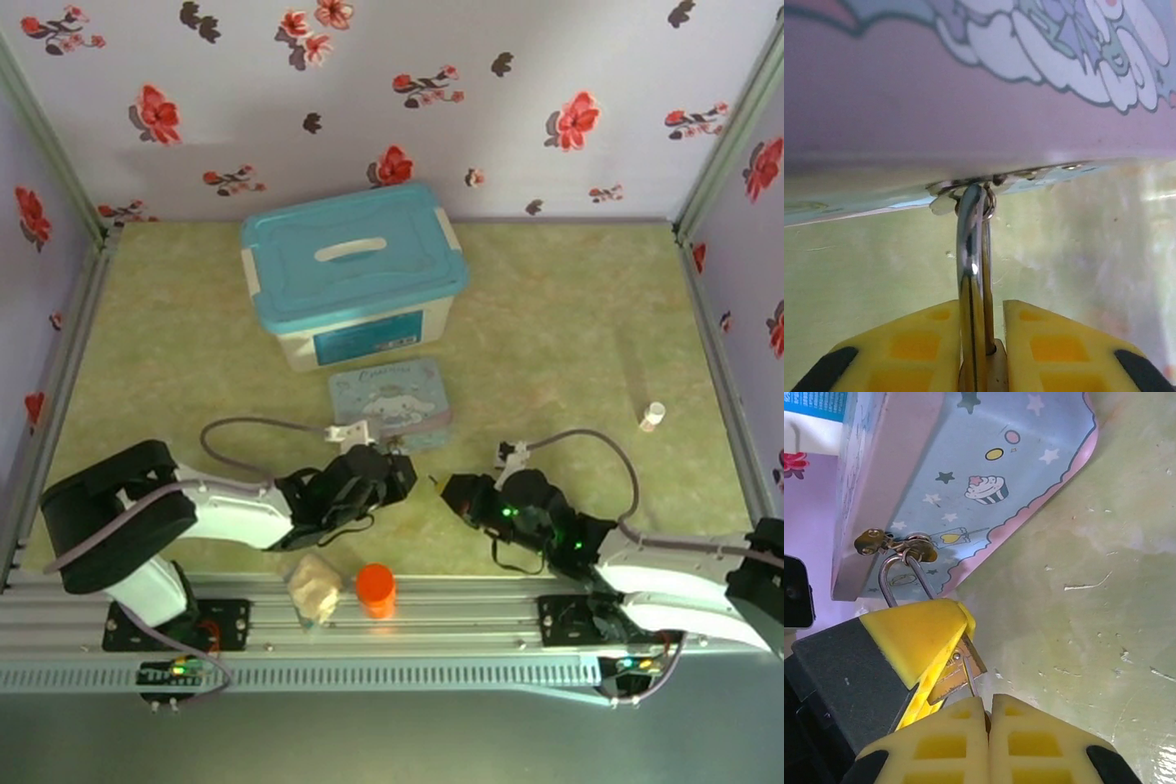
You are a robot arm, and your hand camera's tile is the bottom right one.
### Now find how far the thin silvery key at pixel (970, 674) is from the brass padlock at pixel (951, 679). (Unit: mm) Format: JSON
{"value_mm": 9}

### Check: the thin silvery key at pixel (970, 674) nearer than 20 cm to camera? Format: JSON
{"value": true}

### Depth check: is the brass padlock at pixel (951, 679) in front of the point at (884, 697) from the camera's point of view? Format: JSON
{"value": false}

